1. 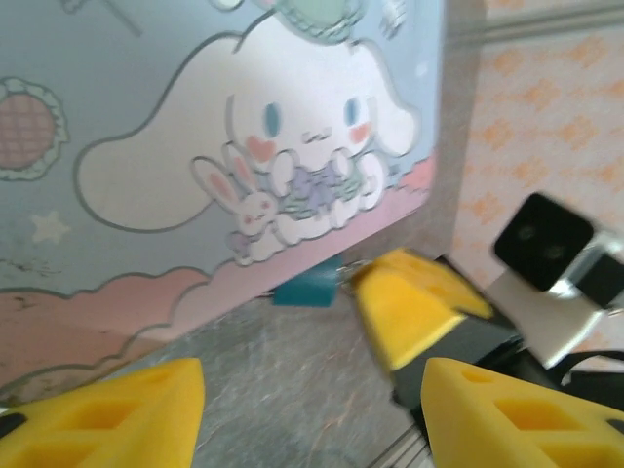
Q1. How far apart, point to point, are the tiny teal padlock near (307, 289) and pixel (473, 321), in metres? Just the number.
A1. 0.066

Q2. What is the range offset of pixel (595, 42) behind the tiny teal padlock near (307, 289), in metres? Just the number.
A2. 0.507

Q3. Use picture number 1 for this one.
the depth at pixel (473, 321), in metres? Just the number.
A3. 0.149

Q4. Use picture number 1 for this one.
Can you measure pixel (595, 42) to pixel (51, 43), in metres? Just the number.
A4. 0.848

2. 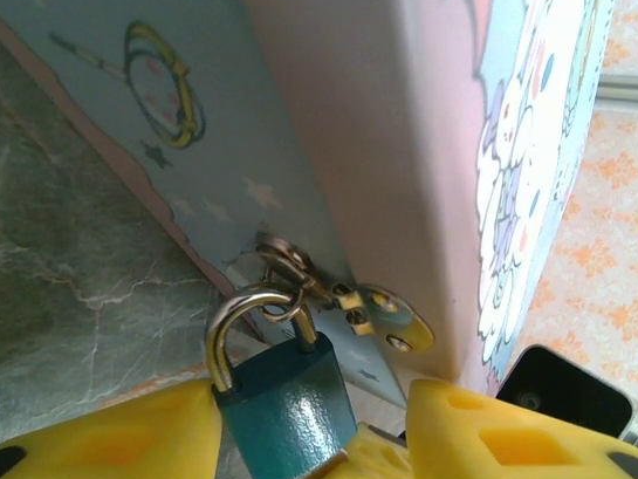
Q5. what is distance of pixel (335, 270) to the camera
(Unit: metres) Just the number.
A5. 0.081

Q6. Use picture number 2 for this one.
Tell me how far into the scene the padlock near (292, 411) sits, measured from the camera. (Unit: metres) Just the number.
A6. 0.089

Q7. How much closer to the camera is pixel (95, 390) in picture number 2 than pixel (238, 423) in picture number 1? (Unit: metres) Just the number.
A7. 0.123

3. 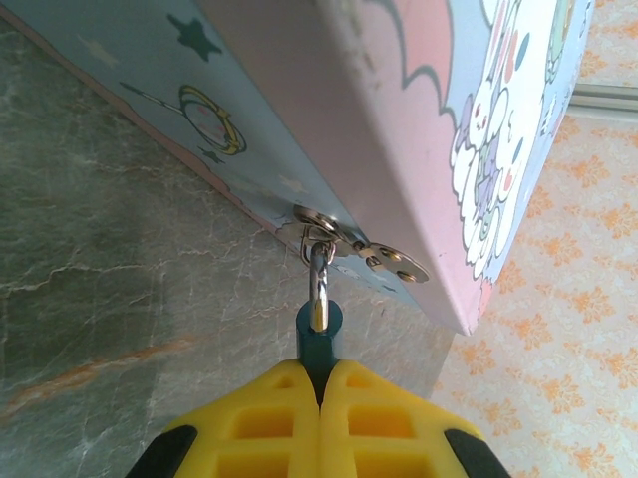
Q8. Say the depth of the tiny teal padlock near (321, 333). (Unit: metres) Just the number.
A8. 0.088

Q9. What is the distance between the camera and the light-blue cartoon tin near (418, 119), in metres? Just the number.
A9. 0.053

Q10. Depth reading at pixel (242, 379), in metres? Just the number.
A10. 0.165

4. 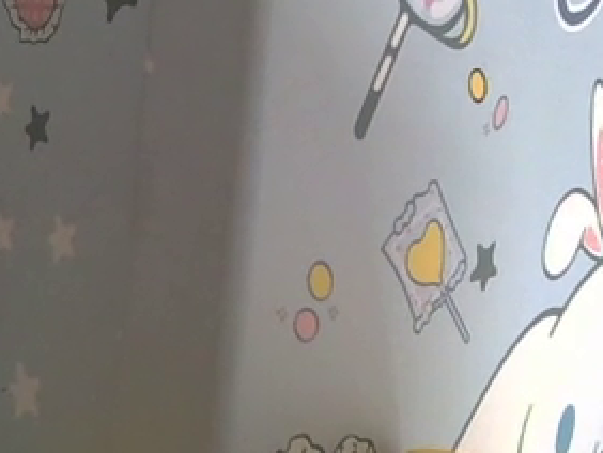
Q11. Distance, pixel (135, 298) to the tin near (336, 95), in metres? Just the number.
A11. 0.027

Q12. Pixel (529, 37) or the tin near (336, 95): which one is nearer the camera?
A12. tin near (336, 95)

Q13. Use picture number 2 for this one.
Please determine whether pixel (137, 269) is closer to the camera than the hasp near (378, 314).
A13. no

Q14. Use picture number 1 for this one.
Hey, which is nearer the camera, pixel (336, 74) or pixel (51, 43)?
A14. pixel (51, 43)

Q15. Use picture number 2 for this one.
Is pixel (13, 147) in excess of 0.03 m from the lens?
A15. yes

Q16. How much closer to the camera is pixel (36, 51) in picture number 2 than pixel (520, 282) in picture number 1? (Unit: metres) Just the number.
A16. 0.131

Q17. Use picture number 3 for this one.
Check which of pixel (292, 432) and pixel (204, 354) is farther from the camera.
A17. pixel (204, 354)

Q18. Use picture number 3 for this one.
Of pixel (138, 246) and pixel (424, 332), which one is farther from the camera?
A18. pixel (424, 332)

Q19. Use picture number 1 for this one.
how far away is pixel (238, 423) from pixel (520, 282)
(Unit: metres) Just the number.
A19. 0.181

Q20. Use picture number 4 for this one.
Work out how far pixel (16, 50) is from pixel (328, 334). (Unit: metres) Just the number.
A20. 0.049

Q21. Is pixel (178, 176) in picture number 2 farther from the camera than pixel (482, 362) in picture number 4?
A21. no

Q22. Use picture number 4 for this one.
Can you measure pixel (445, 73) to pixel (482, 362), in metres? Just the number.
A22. 0.036

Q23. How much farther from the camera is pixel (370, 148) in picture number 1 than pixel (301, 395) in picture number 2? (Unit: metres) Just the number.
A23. 0.042

